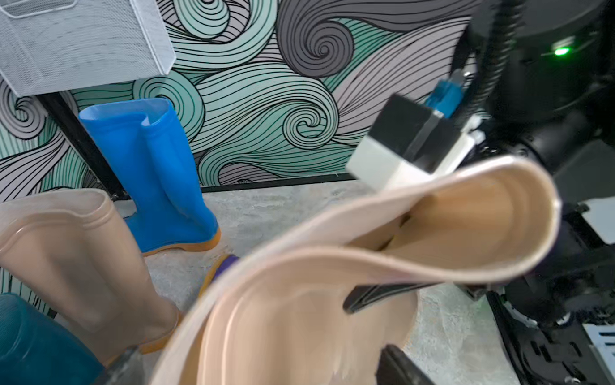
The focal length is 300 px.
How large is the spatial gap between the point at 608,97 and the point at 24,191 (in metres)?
0.75

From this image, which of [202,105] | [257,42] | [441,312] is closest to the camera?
[441,312]

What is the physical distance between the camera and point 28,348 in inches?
7.67

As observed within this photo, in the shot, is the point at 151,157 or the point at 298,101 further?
the point at 298,101

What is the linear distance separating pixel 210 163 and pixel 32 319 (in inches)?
19.61

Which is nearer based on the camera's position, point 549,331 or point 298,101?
point 549,331

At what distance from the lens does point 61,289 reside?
32.7cm

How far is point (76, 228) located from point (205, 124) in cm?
37.8

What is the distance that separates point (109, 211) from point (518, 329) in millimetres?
492

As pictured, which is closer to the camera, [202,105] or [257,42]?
[257,42]

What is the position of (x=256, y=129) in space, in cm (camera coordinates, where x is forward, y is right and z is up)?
(62.6, -11.3, 12.4)

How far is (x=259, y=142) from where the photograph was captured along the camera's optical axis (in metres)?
0.65

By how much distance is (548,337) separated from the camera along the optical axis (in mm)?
411

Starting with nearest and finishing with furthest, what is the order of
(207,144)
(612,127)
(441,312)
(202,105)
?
(612,127)
(441,312)
(202,105)
(207,144)

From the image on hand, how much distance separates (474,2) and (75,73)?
633 mm

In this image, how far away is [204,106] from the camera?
22.80 inches

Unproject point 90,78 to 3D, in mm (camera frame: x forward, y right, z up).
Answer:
(428, -347, 171)

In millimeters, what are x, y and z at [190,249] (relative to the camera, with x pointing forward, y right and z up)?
(547, -224, -101)

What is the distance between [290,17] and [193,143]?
1.040 ft

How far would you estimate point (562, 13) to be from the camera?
0.549ft

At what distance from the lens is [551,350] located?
0.40 m

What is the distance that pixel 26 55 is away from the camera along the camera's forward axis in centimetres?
39.4

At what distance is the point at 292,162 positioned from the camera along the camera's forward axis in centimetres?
68.8
